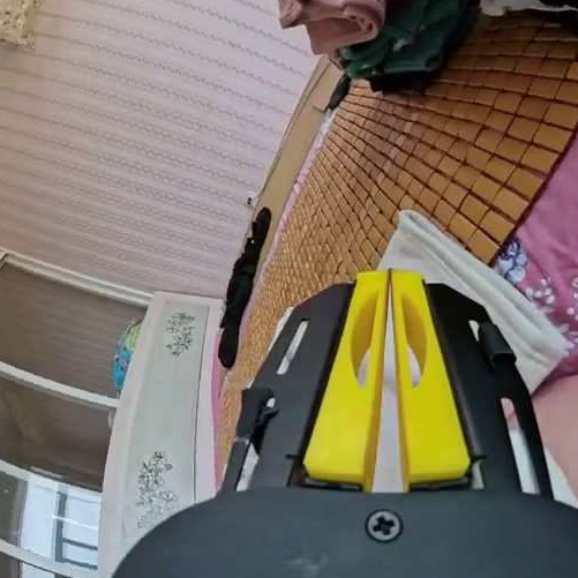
Quick one: depth of the surface at 145,55, in millimetres? Roughly is fine. Answer in a sentence. The depth is 1362 millimetres.
depth check: the surface at 516,175 vs the surface at 207,363, which is farther
Answer in a sentence. The surface at 207,363 is farther.
How much distance separates the camera from the surface at 472,429, in millimetres? Roughly is fine. Answer in a sentence. The camera is 57 millimetres from the surface at 472,429.
The surface at 293,254 is how far from the camera, in millimetres? Roughly is fine. Answer in a sentence. The surface at 293,254 sits about 811 millimetres away.
I'd like to know the distance between the surface at 516,175 and the surface at 472,429. (Unit: millimetres) Roughly is fine. Tell me briefly. roughly 244 millimetres
